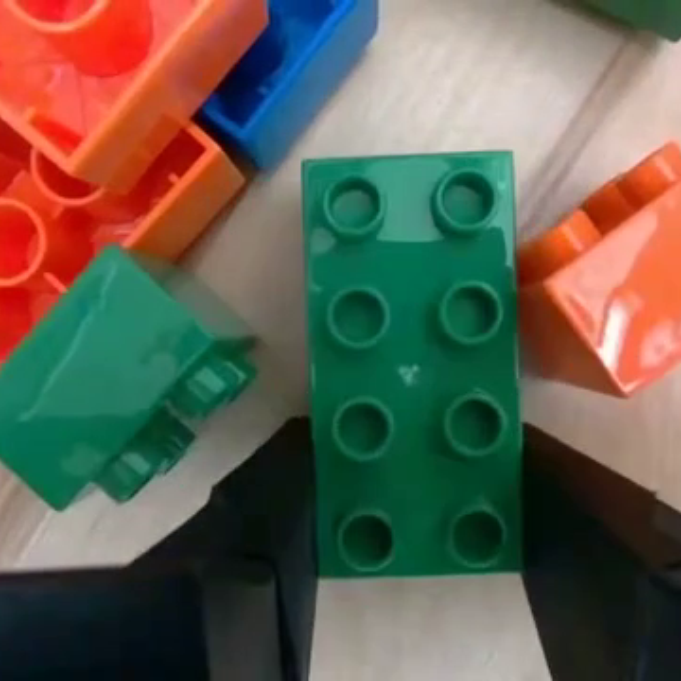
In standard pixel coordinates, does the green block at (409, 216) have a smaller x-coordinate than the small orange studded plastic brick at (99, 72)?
no
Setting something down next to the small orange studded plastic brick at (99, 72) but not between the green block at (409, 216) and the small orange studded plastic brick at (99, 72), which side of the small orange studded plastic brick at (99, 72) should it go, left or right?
left
